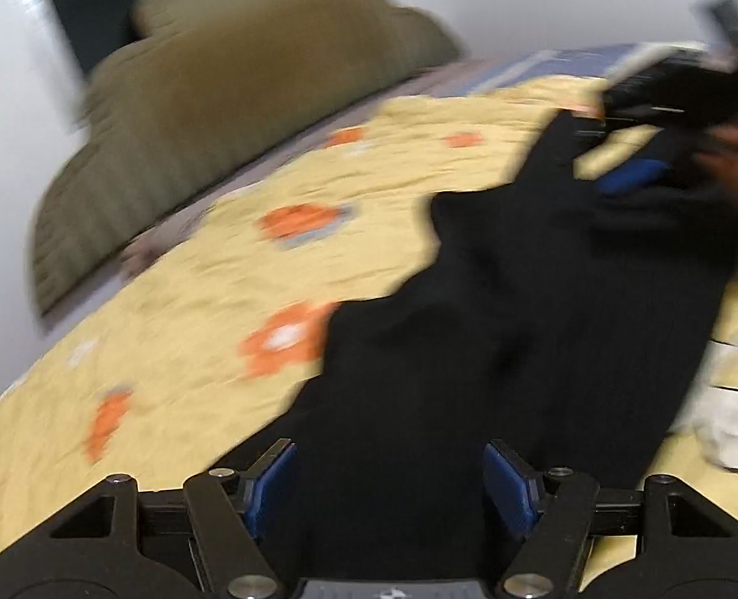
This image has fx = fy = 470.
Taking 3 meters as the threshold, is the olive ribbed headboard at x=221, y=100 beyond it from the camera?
nope
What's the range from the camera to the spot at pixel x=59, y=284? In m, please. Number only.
1.139
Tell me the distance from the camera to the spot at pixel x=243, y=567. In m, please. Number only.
0.062
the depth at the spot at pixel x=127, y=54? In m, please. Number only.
1.169
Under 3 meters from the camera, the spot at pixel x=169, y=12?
yep
